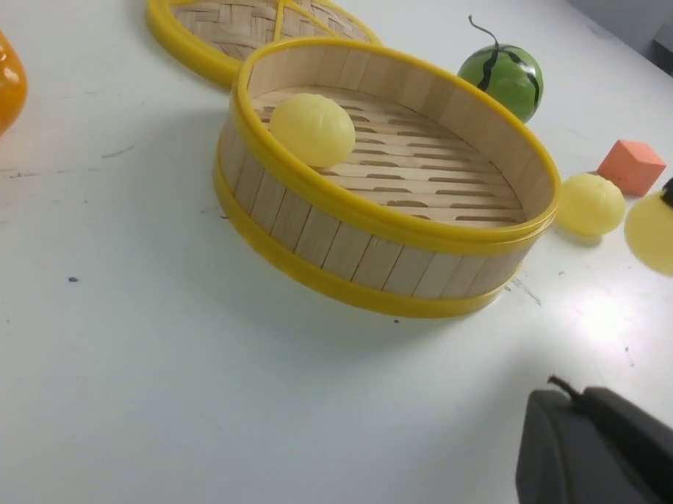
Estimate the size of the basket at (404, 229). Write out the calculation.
Physical size ≈ 19.4 cm
Edge pixels: (228, 118), (533, 243)
Size in pixels = √((533 − 228)² + (243 − 118)²) = 330 px
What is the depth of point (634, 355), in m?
0.438
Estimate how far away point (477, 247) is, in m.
0.363
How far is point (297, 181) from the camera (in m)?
0.352
